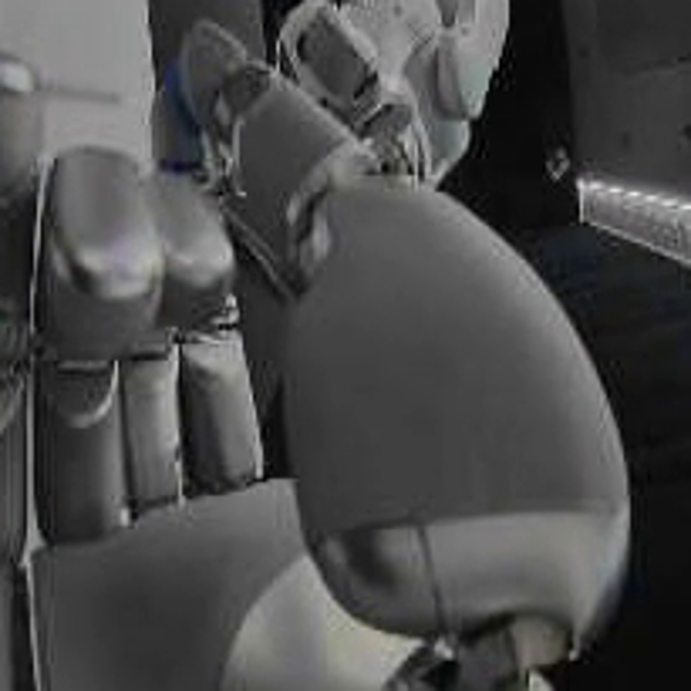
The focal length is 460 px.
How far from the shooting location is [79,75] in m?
0.192

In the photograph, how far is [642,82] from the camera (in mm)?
2259

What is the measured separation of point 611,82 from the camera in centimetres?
254.4

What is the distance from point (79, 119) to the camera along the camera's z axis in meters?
0.195

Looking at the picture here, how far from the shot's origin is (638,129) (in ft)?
8.025
